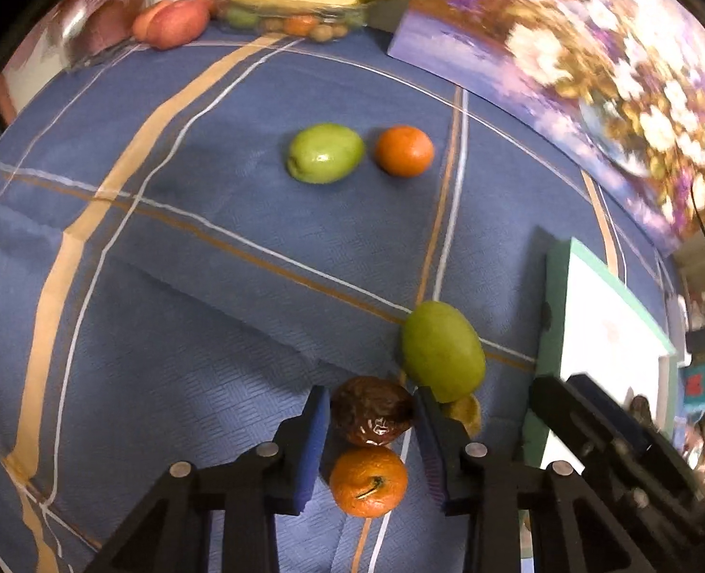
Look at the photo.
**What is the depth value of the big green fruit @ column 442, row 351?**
12 centimetres.

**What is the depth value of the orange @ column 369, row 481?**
10 centimetres.

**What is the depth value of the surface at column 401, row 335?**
16 centimetres.

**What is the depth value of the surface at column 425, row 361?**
13 centimetres.

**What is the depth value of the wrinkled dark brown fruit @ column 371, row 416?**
11 centimetres.

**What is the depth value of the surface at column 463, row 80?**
27 centimetres.

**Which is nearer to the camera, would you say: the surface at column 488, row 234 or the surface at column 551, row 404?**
The surface at column 551, row 404.

